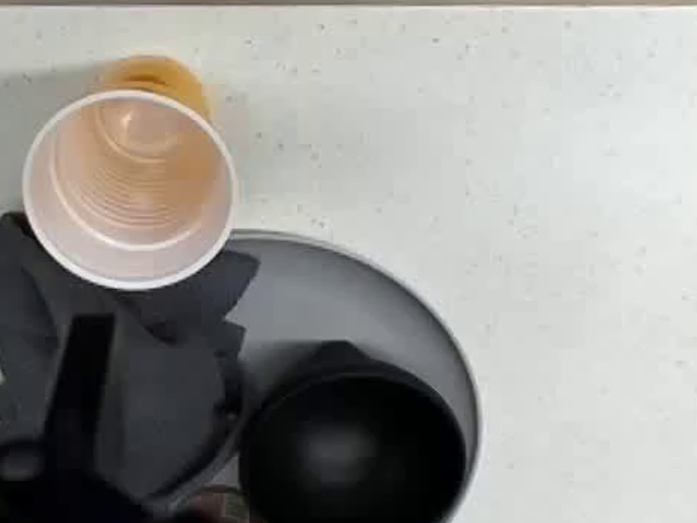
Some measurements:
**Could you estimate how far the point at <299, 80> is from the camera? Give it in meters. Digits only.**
0.569

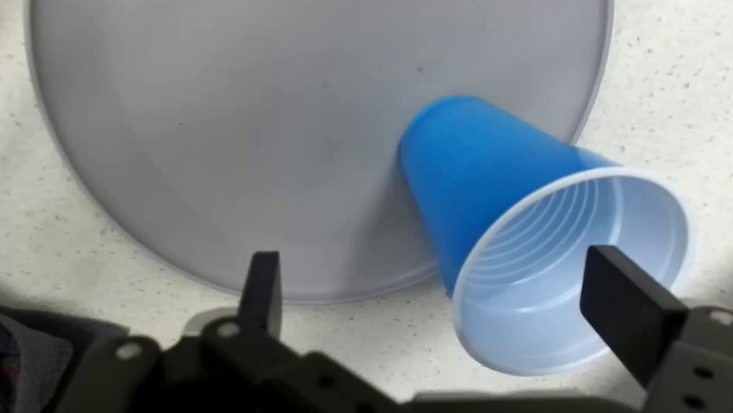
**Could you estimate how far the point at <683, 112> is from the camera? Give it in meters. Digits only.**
0.330

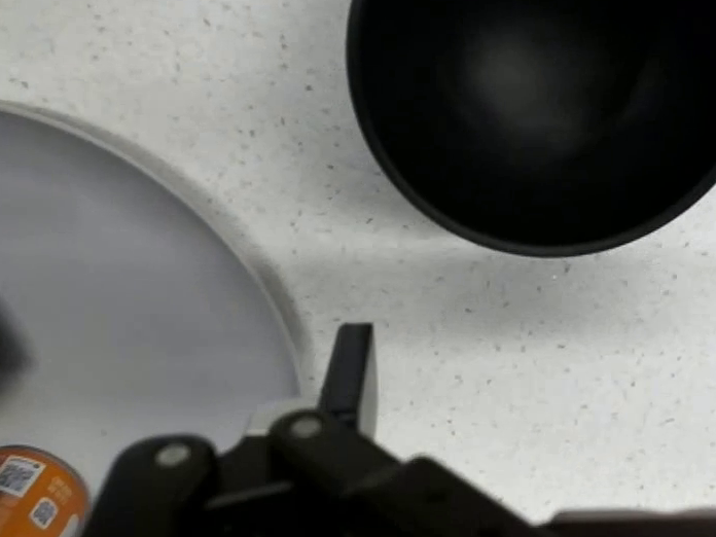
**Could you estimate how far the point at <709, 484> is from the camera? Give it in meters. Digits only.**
0.343

